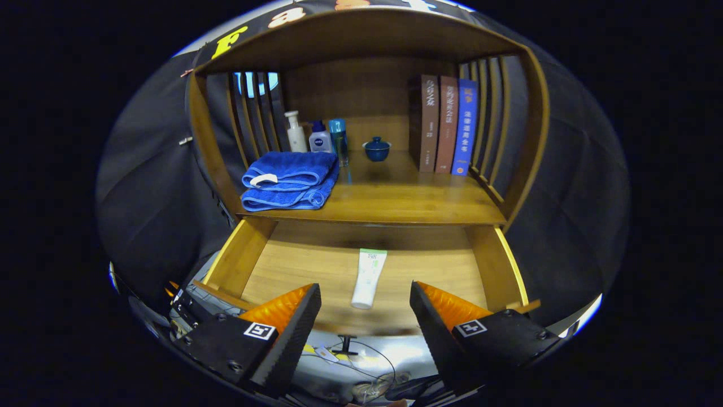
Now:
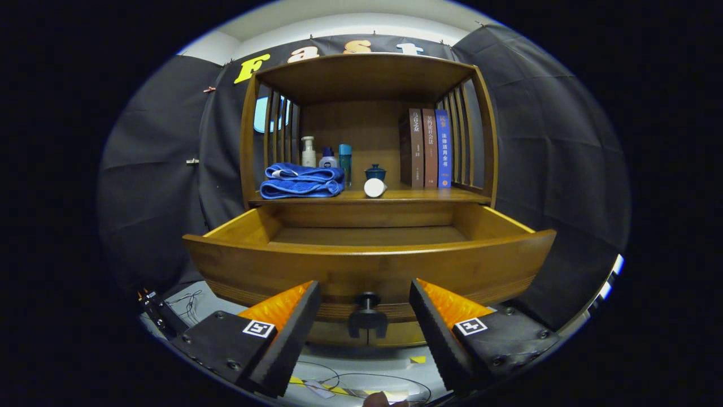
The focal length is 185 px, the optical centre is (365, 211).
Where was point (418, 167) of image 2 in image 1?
[429, 150]
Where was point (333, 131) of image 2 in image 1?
[325, 96]
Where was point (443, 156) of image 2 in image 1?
[463, 139]
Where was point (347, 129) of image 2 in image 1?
[342, 92]
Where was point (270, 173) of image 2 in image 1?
[247, 182]
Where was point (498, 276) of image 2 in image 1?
hidden
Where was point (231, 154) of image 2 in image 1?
[223, 124]
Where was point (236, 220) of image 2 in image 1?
[230, 243]
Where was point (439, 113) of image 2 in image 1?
[464, 85]
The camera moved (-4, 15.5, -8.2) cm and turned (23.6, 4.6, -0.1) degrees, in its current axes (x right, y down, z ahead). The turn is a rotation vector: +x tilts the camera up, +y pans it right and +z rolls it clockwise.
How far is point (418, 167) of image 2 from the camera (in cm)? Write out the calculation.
In image 1: (429, 150)
Lens distortion: too large to triangulate
Estimated depth: about 48.8 cm
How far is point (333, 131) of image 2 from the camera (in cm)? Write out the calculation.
In image 1: (325, 96)
Lens distortion: too large to triangulate
Estimated depth: about 62.9 cm
